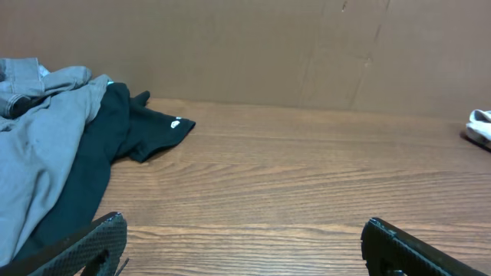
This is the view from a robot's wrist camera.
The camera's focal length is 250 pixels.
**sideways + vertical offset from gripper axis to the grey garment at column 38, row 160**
Left: 250 mm / down: 83 mm.

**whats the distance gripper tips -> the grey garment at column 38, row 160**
Approximately 322 mm.

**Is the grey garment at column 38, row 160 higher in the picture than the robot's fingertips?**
Yes.

